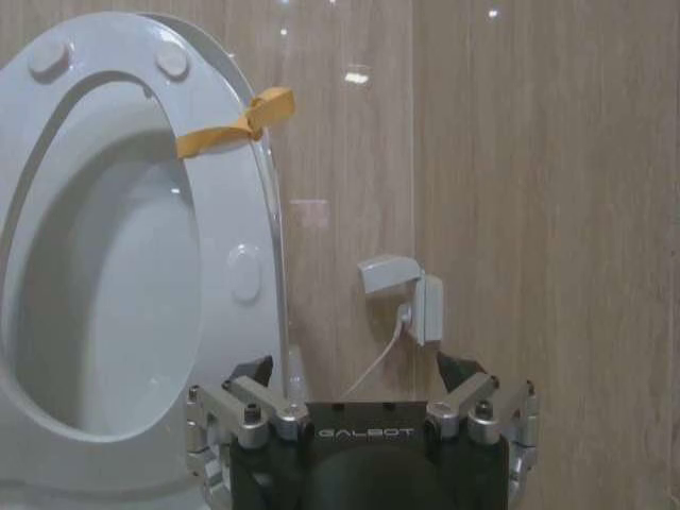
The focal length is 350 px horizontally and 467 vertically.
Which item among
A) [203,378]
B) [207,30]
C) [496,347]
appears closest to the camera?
[203,378]

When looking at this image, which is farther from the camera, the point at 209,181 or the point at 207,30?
the point at 207,30

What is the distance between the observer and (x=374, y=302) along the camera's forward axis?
76.7 centimetres

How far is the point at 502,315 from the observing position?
52.5 cm

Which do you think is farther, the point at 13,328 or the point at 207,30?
the point at 207,30

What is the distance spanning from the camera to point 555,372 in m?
0.417

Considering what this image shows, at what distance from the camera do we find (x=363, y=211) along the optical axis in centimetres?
77.4

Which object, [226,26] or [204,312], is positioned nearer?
[204,312]

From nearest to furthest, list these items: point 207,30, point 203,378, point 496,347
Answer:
point 203,378 < point 496,347 < point 207,30

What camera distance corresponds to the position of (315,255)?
2.479 ft

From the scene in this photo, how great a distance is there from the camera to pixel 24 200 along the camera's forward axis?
0.391 meters

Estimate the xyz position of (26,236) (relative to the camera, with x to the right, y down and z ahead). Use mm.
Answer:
(-357, -20, 384)

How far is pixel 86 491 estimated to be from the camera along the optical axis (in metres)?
0.340

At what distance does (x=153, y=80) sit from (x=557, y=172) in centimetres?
48.6

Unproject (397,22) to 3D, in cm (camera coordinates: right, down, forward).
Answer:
(12.7, -41.9, 80.9)

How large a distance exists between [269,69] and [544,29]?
21.21 inches

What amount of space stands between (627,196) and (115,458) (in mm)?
533

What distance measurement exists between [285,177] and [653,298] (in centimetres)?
62.2

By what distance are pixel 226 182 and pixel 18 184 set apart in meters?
0.217

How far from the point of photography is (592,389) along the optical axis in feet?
1.195

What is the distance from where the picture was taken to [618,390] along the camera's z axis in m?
0.334

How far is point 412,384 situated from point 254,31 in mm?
682

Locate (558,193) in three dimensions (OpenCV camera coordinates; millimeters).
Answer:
(259, -60, 415)
